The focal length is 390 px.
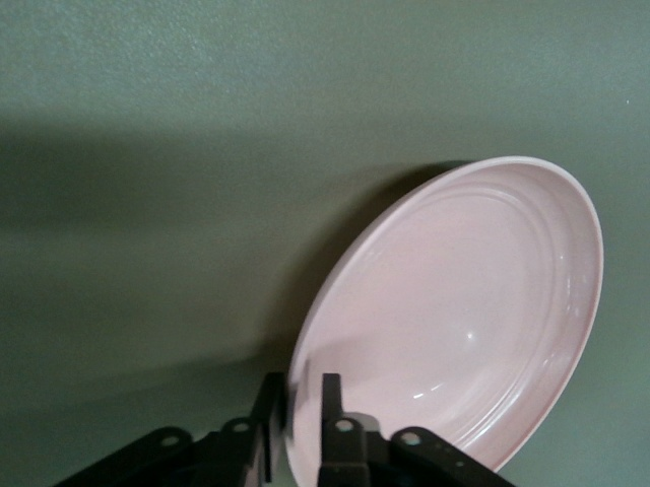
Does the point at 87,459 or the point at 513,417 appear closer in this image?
the point at 87,459

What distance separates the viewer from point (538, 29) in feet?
0.59

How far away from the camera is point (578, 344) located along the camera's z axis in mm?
225

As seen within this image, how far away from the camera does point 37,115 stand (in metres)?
0.11

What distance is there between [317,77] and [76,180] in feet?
0.28

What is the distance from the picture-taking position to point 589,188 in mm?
235

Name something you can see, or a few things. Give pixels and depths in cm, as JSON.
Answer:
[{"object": "pink plate", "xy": [457, 304], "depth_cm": 19.1}]

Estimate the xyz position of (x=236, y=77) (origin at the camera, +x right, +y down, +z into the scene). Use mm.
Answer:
(-30, -55, 127)

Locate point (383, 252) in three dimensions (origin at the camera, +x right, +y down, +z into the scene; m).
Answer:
(0.022, 0.002, 0.160)

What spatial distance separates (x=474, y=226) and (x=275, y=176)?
0.09m

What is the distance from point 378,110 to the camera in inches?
6.05

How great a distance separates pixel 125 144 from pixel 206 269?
49 mm

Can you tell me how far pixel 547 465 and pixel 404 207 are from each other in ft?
1.01

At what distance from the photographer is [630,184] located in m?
0.25

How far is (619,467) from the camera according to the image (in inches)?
16.00

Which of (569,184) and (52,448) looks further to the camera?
(569,184)

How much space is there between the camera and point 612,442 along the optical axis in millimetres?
377
